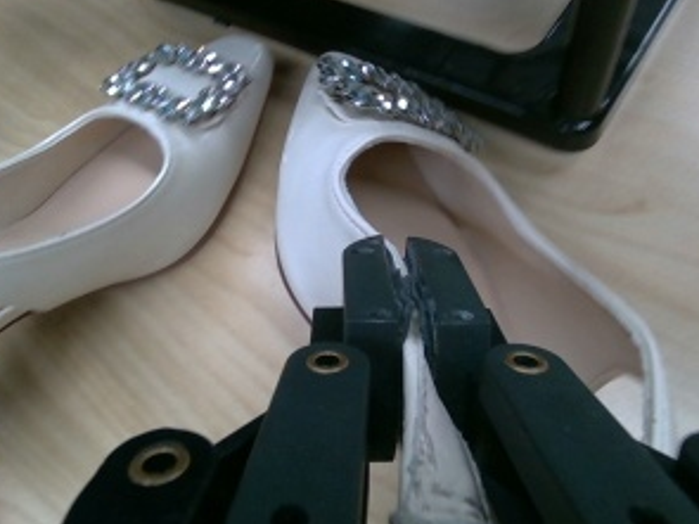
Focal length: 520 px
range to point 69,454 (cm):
19.3
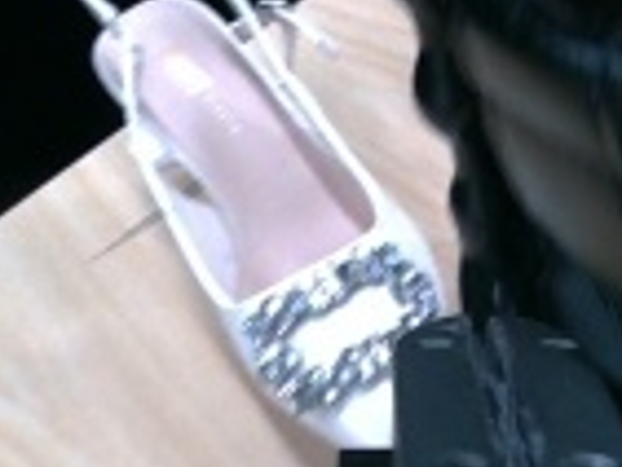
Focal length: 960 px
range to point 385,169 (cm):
39.5
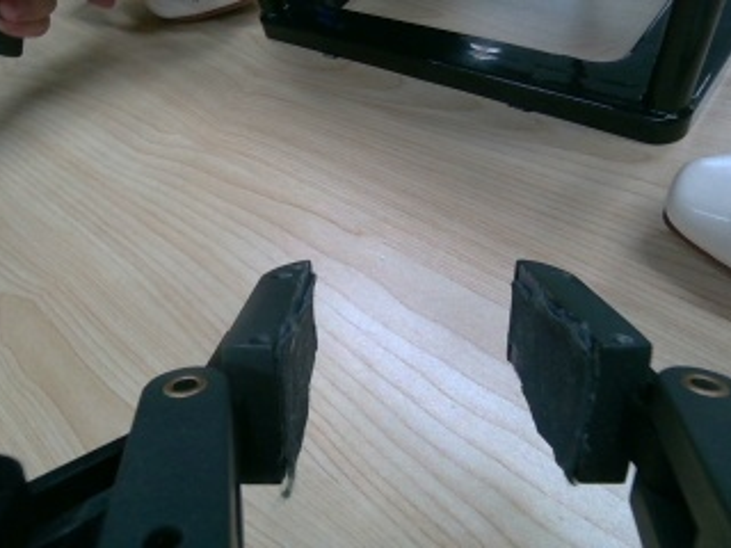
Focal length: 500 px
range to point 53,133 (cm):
34.0
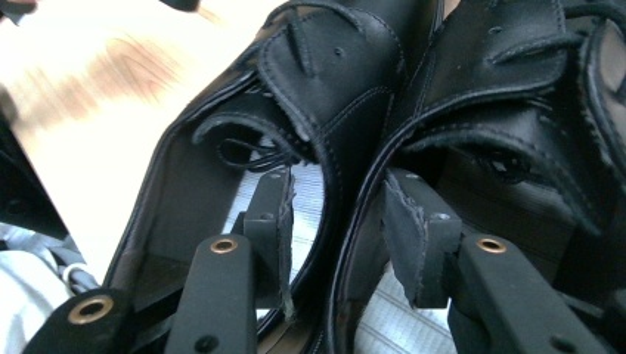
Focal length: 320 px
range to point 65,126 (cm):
28.7
